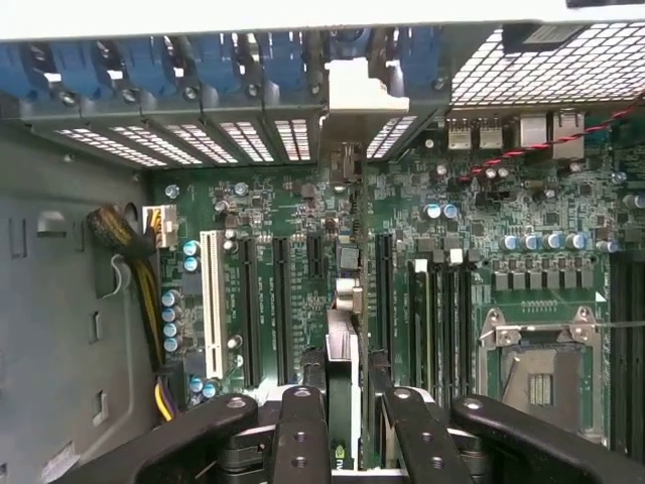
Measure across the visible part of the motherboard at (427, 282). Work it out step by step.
Physical span ≈ 27.6 cm
Edge pixels: (162, 282), (614, 282)
Span in pixels = 614 − 162 = 452 px
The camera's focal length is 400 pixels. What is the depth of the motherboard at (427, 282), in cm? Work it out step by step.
Depth = focal length × physical span ÷ span in pixels = 400 × 27.6 ÷ 452 = 24.4 cm
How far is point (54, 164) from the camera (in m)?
0.159
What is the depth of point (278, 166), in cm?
23.9
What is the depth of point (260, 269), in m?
0.240
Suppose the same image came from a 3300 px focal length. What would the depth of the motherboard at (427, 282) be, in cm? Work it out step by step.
Depth = focal length × physical span ÷ span in pixels = 3300 × 27.6 ÷ 452 = 201.5 cm
